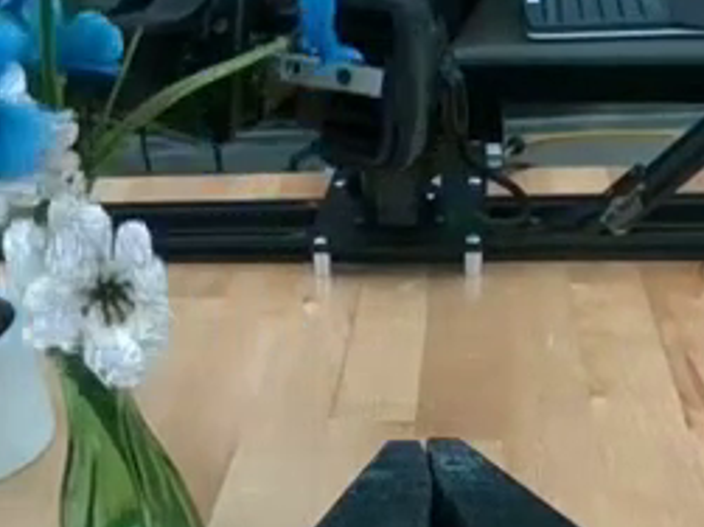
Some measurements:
Query: What is the depth value of the spot at pixel (674, 315)? Roughly is fine.
Result: approximately 58 centimetres
Query: What depth does the camera see the spot at pixel (349, 405) at? Roughly is fine.
Result: approximately 52 centimetres
Query: Distance, the spot at pixel (663, 270) to the spot at pixel (542, 486)? Roughly is fine.
Result: approximately 25 centimetres
Query: How far is the spot at pixel (419, 231) located from the spot at pixel (699, 295)? Roughly is fine.
Result: approximately 19 centimetres
Query: The spot at pixel (694, 71) is how far from the camera? Roughly is fine.
Result: approximately 89 centimetres
